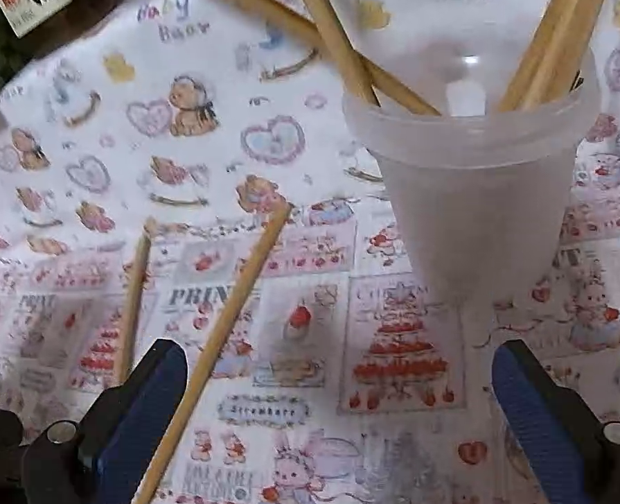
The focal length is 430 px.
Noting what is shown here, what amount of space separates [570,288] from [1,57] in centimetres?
36.2

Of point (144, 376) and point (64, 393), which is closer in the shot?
point (144, 376)

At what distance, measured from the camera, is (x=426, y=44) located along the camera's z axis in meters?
0.17

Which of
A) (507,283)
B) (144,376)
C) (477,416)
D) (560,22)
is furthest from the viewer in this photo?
(507,283)

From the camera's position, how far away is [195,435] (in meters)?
0.18

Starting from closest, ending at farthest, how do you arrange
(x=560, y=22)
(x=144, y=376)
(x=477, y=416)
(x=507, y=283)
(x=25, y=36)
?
(x=144, y=376) < (x=560, y=22) < (x=477, y=416) < (x=507, y=283) < (x=25, y=36)

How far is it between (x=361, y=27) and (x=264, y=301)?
0.477ft

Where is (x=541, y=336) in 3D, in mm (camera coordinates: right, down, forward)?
(97, 37, 159)

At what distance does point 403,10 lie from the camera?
0.537 ft

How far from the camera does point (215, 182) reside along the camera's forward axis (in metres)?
0.25

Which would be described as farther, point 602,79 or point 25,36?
point 25,36

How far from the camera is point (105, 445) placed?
7.0 centimetres

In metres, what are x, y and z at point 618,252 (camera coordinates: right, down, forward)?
(0.150, 0.002, 0.168)

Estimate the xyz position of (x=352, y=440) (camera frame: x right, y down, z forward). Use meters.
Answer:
(0.016, 0.076, 0.159)

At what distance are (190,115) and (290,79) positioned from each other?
6.0 cm

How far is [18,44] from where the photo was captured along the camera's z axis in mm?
220

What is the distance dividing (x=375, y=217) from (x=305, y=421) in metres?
0.12

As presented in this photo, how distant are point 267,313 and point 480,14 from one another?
0.18m

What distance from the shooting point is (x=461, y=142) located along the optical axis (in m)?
0.11

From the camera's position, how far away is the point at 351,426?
0.537ft

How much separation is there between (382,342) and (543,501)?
0.324ft

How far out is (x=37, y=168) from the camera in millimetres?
251

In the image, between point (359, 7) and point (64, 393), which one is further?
point (64, 393)
